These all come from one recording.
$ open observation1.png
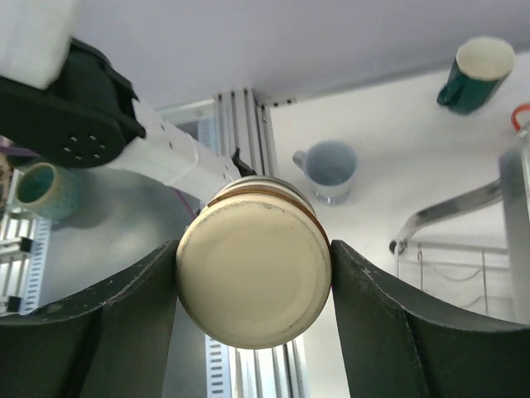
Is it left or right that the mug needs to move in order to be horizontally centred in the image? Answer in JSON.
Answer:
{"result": "left"}
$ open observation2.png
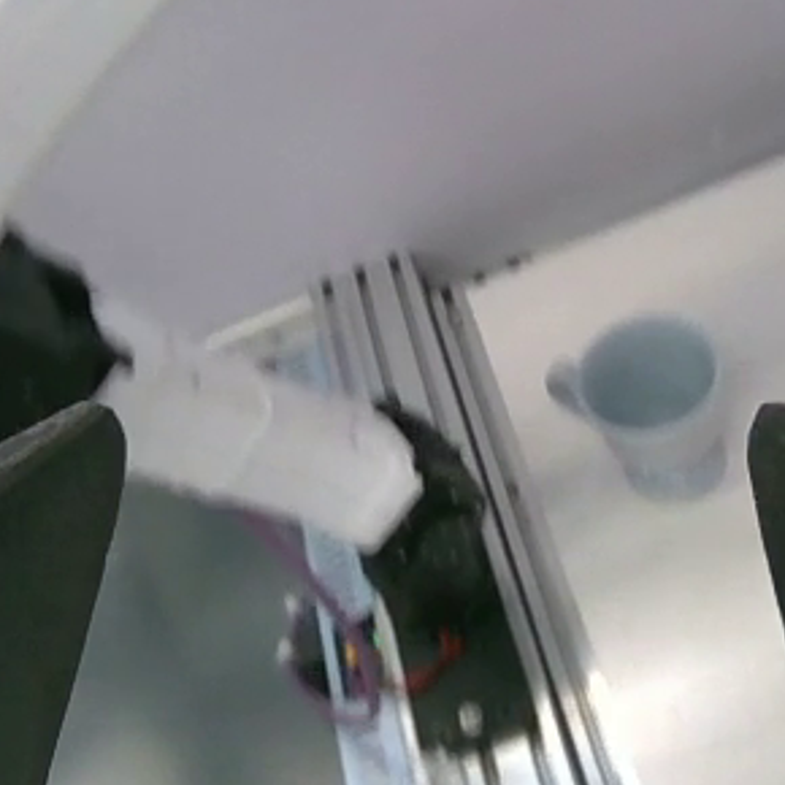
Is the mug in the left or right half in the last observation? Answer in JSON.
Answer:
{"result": "right"}
